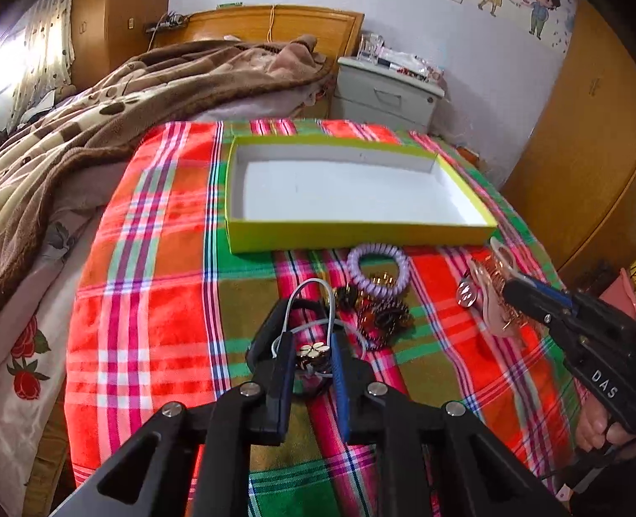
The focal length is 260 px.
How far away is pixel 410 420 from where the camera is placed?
58 mm

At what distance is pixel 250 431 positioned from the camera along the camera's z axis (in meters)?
0.058

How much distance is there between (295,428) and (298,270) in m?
0.110

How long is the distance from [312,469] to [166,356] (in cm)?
10.9

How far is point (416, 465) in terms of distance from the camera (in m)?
0.041

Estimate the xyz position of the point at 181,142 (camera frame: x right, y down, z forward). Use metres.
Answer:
(-0.182, -0.159, 0.287)

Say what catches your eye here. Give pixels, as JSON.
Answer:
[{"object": "grey cord bracelet", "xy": [309, 316]}]

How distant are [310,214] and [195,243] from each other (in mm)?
103

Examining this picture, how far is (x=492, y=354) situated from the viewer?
17.0 centimetres

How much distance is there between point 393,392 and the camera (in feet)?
0.237

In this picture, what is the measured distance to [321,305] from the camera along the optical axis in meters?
0.162

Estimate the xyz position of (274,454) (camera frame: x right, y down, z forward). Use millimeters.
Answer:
(-23, 106, 108)

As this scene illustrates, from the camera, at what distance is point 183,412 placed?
0.196 ft

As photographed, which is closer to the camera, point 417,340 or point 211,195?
point 417,340

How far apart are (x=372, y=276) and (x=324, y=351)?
92 mm

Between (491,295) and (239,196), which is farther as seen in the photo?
(239,196)

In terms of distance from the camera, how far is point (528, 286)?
124 millimetres

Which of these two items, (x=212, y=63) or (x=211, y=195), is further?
(x=212, y=63)
